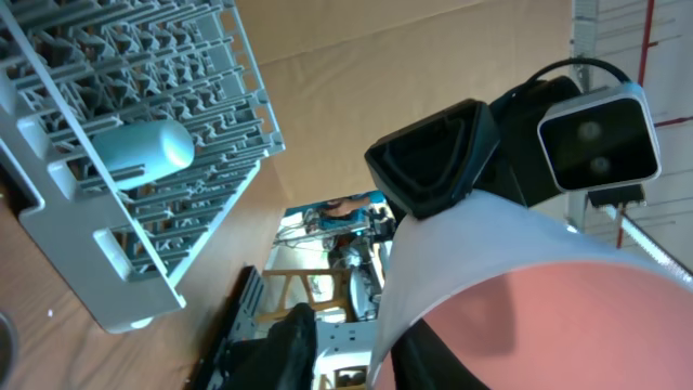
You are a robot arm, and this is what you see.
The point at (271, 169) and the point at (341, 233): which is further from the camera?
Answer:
The point at (341, 233)
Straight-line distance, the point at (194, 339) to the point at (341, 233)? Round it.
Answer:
Around 2.86 metres
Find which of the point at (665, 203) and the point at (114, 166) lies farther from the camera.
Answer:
The point at (665, 203)
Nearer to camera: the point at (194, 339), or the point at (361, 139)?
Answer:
The point at (194, 339)
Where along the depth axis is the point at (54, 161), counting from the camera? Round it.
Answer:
Around 0.30 metres
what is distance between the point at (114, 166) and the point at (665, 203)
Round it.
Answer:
Around 4.67 metres
